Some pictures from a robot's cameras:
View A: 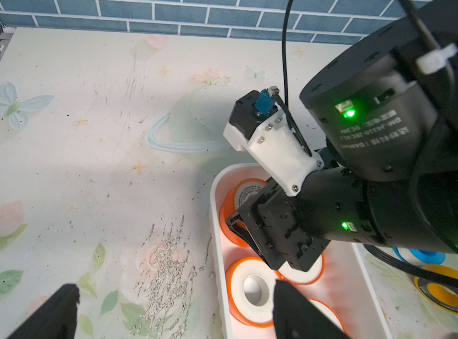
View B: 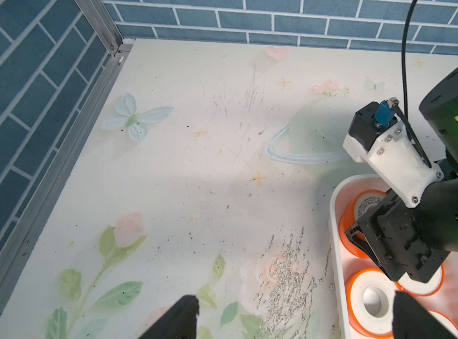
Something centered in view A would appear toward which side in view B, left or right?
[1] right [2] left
[1]
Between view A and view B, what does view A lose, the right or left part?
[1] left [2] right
[1]
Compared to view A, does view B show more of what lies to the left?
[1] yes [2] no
[1]
